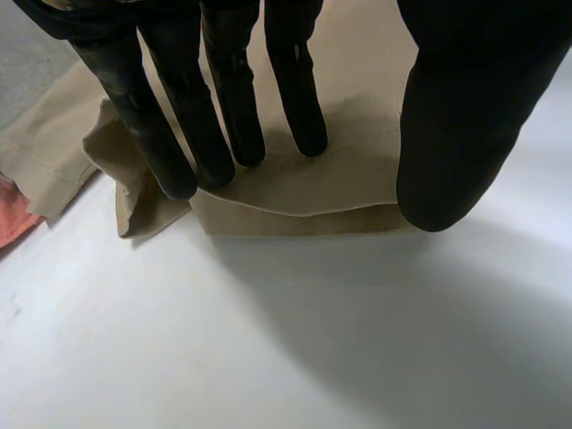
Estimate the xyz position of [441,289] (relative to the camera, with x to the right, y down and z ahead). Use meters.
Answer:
(0.063, 0.029, 0.143)

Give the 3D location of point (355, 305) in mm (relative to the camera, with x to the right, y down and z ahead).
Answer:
(30, 38, 152)

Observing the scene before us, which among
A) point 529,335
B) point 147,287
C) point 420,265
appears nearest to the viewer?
point 529,335

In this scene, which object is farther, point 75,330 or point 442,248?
point 75,330

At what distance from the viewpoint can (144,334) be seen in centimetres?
17.7

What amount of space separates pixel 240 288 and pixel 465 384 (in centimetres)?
10.4

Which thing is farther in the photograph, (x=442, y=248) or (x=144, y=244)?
(x=144, y=244)

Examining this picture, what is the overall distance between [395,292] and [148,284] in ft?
0.434

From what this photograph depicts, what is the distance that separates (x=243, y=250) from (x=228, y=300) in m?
0.028

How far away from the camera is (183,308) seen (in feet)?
0.587

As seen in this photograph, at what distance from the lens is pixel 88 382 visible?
0.173m

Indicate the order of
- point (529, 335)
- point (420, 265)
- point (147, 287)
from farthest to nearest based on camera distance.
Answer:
point (147, 287) → point (420, 265) → point (529, 335)

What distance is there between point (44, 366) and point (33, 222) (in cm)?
16.0

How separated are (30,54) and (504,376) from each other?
84.2 centimetres

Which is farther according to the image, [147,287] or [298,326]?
[147,287]

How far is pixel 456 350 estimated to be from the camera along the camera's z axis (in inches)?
5.09

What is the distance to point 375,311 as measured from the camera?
0.147m

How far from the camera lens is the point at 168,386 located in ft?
0.519

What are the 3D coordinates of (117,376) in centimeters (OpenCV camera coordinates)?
(-8.2, 7.8, 16.9)

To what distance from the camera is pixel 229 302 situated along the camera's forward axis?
0.567ft

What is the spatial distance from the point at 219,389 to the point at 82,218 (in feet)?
0.616

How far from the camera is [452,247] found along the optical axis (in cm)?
15.1

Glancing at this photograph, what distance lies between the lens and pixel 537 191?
0.151m
